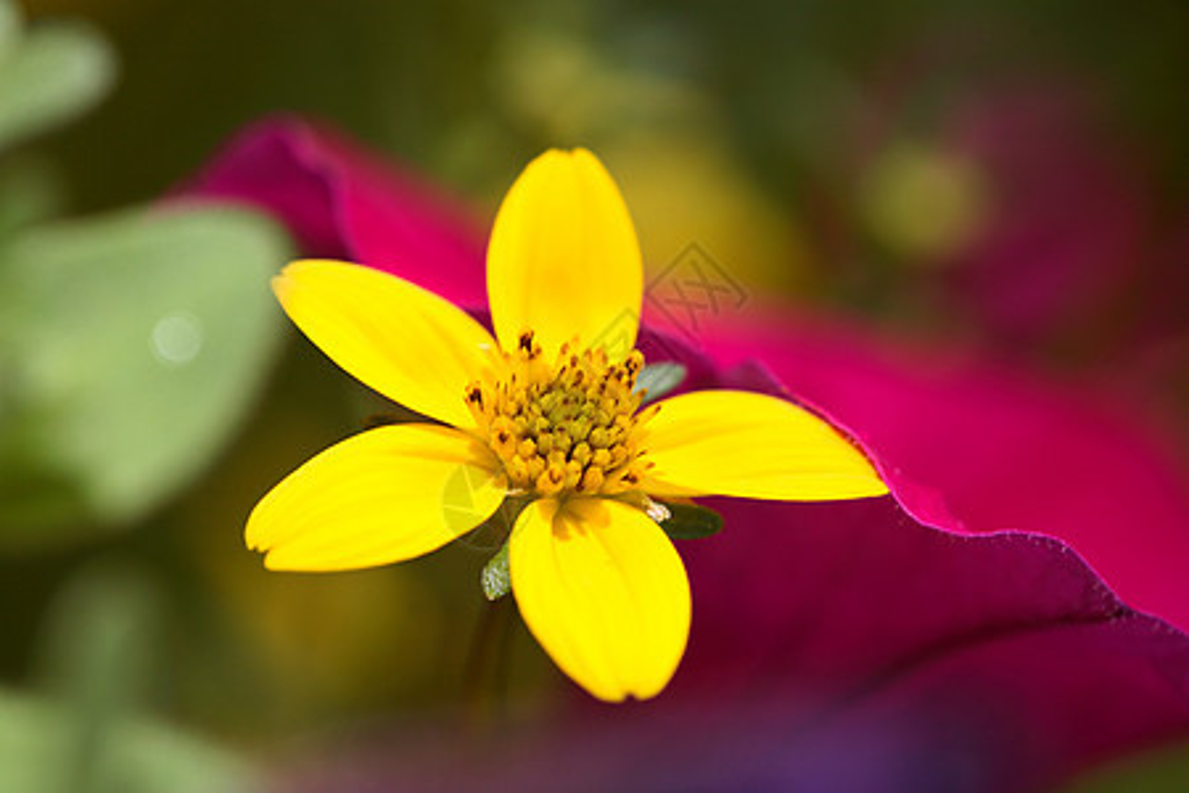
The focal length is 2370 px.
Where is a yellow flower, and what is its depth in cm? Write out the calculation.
Location: (537, 432)
Endpoints: (278, 294), (870, 495)
Apparent size = √((870 − 278)² + (495 − 294)²) = 625 px
True size ≈ 3.5 cm
Depth = focal length × true size / apparent size = 2370 × 3.5 / 625 = 13.3 cm
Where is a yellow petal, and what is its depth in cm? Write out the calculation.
Location: (376, 500)
Endpoints: (247, 540), (495, 463)
Apparent size = √((495 − 247)² + (540 − 463)²) = 260 px
True size ≈ 1.4 cm
Depth = focal length × true size / apparent size = 2370 × 1.4 / 260 = 12.8 cm
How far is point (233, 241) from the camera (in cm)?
19.1
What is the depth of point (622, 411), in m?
0.14
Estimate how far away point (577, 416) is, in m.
0.14
